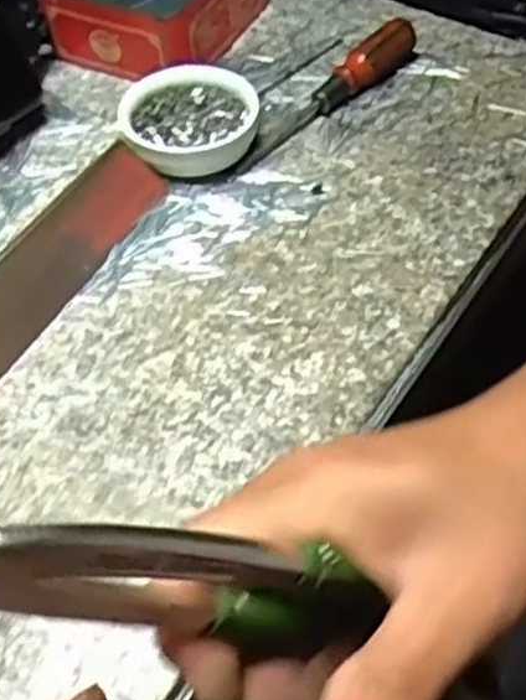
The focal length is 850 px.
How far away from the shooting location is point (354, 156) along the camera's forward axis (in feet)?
1.530

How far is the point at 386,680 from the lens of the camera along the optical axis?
180 mm

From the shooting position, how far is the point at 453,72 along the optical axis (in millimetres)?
515

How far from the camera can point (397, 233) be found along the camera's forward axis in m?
0.427

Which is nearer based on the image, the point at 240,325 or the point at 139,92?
the point at 240,325

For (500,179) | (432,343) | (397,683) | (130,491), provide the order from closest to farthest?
(397,683)
(130,491)
(432,343)
(500,179)

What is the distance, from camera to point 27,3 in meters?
0.525

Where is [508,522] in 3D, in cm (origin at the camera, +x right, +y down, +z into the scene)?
(5.8, 4.1, 19.9)

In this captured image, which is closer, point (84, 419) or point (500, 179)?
point (84, 419)

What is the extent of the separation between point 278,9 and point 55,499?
0.376 metres

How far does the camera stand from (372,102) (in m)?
0.494

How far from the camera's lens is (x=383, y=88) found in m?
0.501

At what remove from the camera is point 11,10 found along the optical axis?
50.8 cm

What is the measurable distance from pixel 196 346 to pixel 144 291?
4.3 centimetres

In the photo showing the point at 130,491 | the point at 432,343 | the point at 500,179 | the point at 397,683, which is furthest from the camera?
the point at 500,179

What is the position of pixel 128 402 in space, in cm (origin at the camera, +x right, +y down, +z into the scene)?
(-5.8, 2.3, 37.1)

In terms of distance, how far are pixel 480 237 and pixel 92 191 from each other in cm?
19.5

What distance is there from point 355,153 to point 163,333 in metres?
0.160

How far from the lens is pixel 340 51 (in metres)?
0.529

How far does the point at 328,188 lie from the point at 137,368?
0.483ft

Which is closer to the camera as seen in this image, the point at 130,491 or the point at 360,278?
the point at 130,491

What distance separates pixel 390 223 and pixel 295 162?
2.71 inches

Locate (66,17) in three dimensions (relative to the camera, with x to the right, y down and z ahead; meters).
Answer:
(-0.116, -0.196, 0.508)
